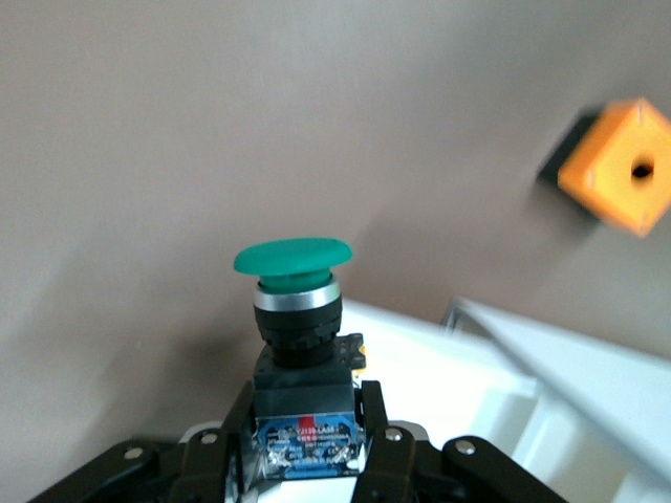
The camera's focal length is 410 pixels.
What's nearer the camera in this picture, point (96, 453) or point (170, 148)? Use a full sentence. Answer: In the depth comparison of point (96, 453) and point (170, 148), the closer one is point (170, 148).
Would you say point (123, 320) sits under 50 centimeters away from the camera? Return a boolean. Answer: True
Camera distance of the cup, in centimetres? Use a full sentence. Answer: I don't see the cup anywhere in the frame.
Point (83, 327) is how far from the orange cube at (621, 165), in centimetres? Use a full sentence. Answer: The distance separating the orange cube at (621, 165) and point (83, 327) is roughly 46.3 centimeters.
